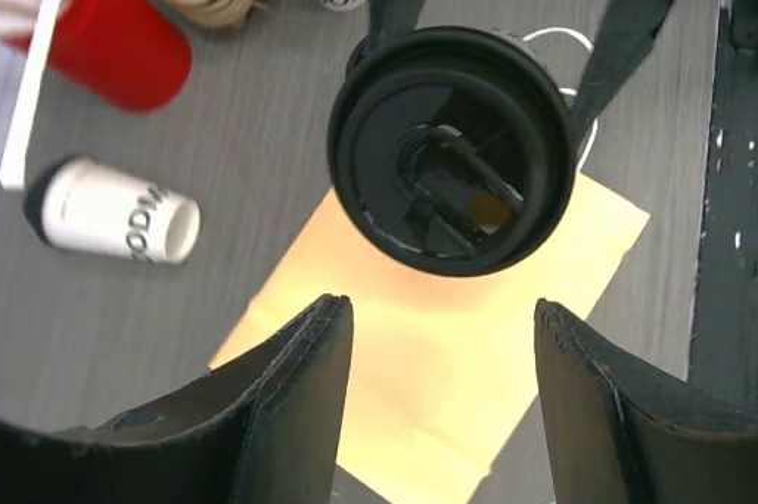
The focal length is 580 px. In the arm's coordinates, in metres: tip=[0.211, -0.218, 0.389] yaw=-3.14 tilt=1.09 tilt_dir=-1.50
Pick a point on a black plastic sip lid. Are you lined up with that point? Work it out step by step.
Black plastic sip lid: pixel (450, 143)
Going straight down, the gripper lands at: (497, 340)
Gap right in the picture ≈ -0.001 m
Gap up in the picture ≈ 0.055 m
Picture right, in the arm's axes = (cos(yaw), sin(yaw)) = (cos(-3.14), sin(-3.14)) = (-1.000, -0.002)
Picture up, in the arm's axes = (-sin(yaw), cos(yaw)) = (0.002, -1.000)
Move = gap right × picture right + gap up × picture up = -0.001 × (-1.000, -0.002) + 0.055 × (0.002, -1.000) = (0.001, -0.055) m
New position = tip + move = (0.211, -0.218) + (0.001, -0.055) = (0.212, -0.273) m
Distance to move = √(0.001² + (-0.055)²) = 0.055 m
Lined up (within 0.02 m)? 0.055 ≥ 0.02, so no
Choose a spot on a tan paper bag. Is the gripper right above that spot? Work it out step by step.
Tan paper bag: pixel (441, 386)
Going straight down, the gripper lands at: (497, 340)
Gap right in the picture ≈ -0.039 m
Gap up in the picture ≈ -0.032 m
Picture right, in the arm's axes = (cos(yaw), sin(yaw)) = (cos(-3.14), sin(-3.14)) = (-1.000, -0.002)
Picture up, in the arm's axes = (-sin(yaw), cos(yaw)) = (0.002, -1.000)
Move = gap right × picture right + gap up × picture up = -0.039 × (-1.000, -0.002) + (-0.032) × (0.002, -1.000) = (0.039, 0.032) m
New position = tip + move = (0.211, -0.218) + (0.039, 0.032) = (0.250, -0.186) m
Distance to move = √(0.039² + 0.032²) = 0.050 m
Lined up (within 0.02 m)? 0.050 ≥ 0.02, so no
